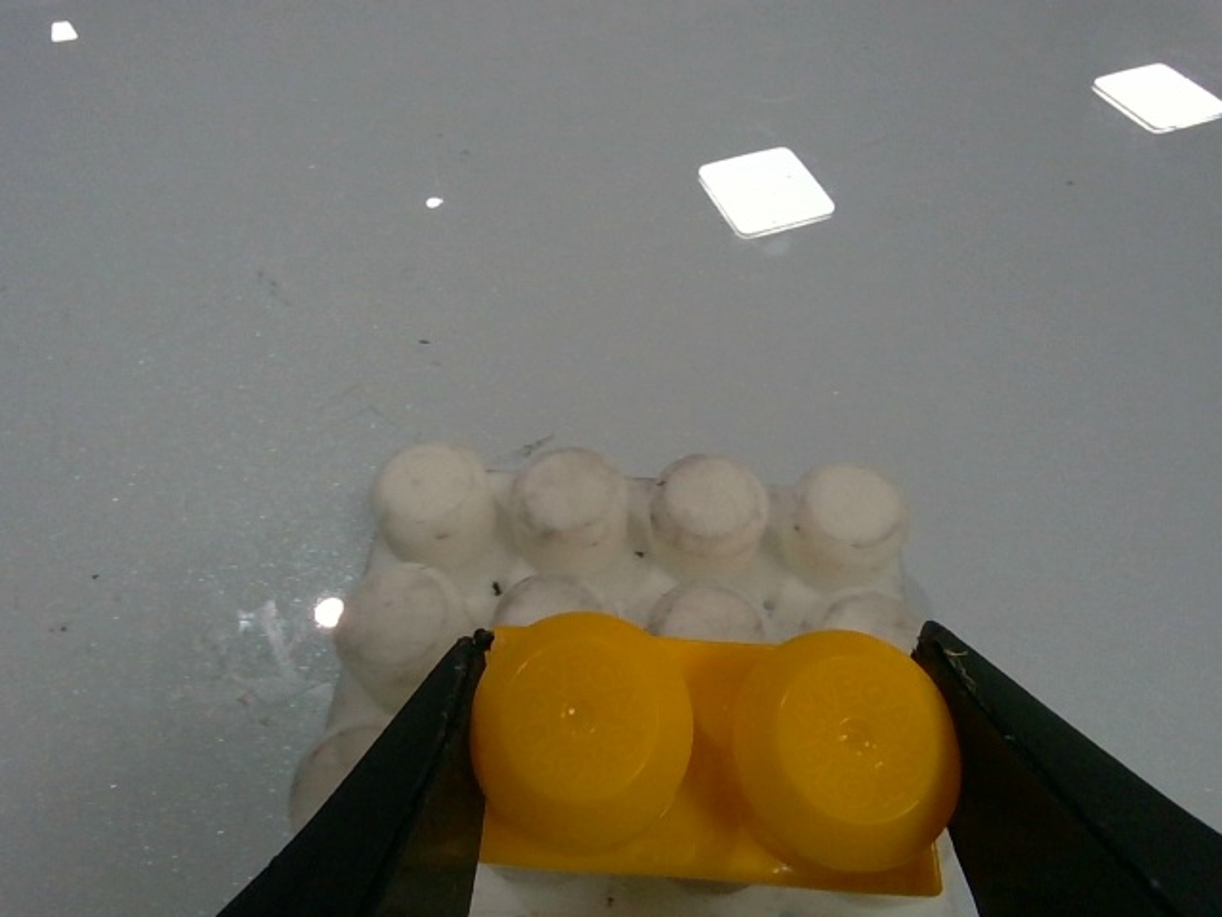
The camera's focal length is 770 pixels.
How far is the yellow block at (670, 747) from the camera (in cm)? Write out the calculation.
Real size ≈ 5.4 cm
Opposite edges: (471, 733), (959, 769)
Size in pixels = √((959 - 471)² + (769 - 733)²) = 489 px
Distance = focal length · real size / size in pixels = 770 · 5.4 / 489 = 8.5 cm
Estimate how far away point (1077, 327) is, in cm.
24.2
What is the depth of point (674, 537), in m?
0.161
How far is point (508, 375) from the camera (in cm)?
22.6
